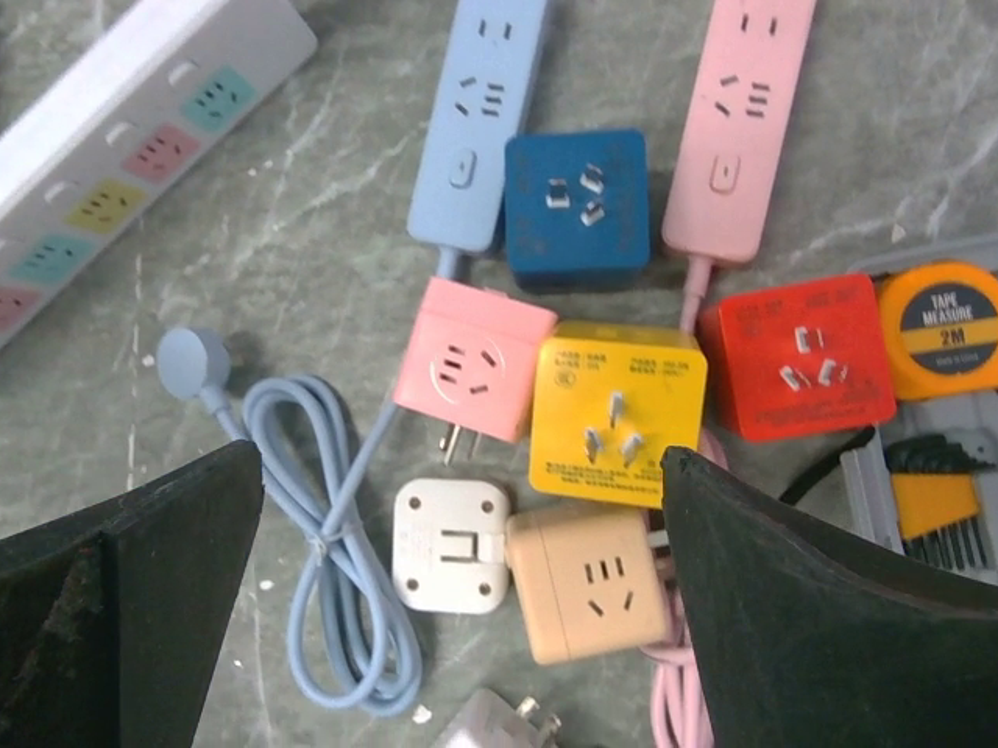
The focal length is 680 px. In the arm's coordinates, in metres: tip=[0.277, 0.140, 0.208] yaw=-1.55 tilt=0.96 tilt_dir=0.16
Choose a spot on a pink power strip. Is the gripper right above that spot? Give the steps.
Pink power strip: at (732, 144)
Spot straight below the gripper: (528, 442)
Offset right in the image ≈ 0.086 m
Offset up in the image ≈ 0.134 m
Image right, in the arm's axes = (cos(yaw), sin(yaw)) = (cos(-1.55), sin(-1.55)) = (0.021, -1.000)
Image up, in the arm's axes = (-sin(yaw), cos(yaw)) = (1.000, 0.021)
Move = offset right × image right + offset up × image up = 0.086 × (0.021, -1.000) + 0.134 × (1.000, 0.021) = (0.136, -0.083) m
Goal = tip + move = (0.277, 0.140) + (0.136, -0.083) = (0.413, 0.057) m
Length of the move = √(0.136² + (-0.083)²) = 0.159 m
Lined up (within 0.02 m)? 0.159 ≥ 0.02, so no
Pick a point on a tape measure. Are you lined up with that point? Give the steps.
Tape measure: at (951, 334)
Spot straight below the gripper: (528, 442)
Offset right in the image ≈ 0.174 m
Offset up in the image ≈ 0.045 m
Image right, in the arm's axes = (cos(yaw), sin(yaw)) = (cos(-1.55), sin(-1.55)) = (0.021, -1.000)
Image up, in the arm's axes = (-sin(yaw), cos(yaw)) = (1.000, 0.021)
Move = offset right × image right + offset up × image up = 0.174 × (0.021, -1.000) + 0.045 × (1.000, 0.021) = (0.049, -0.173) m
Goal = tip + move = (0.277, 0.140) + (0.049, -0.173) = (0.326, -0.033) m
Length of the move = √(0.049² + (-0.173)²) = 0.180 m
Lined up (within 0.02 m)? 0.180 ≥ 0.02, so no
